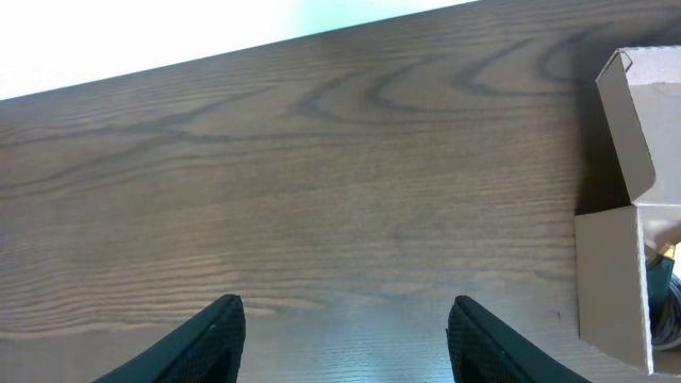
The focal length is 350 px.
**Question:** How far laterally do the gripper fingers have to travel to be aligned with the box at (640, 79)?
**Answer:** right 0.283 m

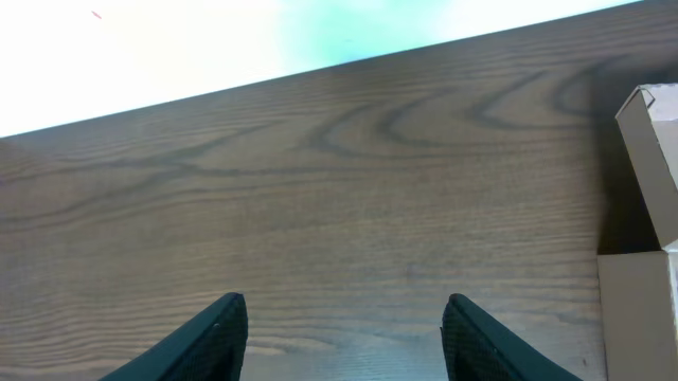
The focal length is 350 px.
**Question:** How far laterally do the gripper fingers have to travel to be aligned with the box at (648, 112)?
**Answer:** right 0.264 m

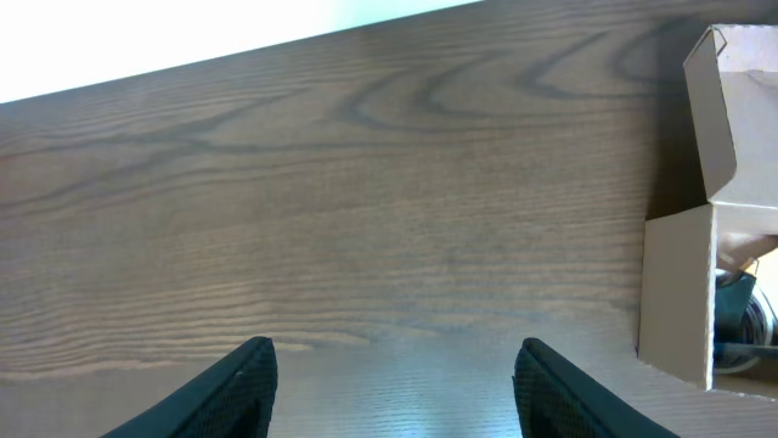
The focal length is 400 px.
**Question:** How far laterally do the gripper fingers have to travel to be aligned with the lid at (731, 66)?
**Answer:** right 0.301 m

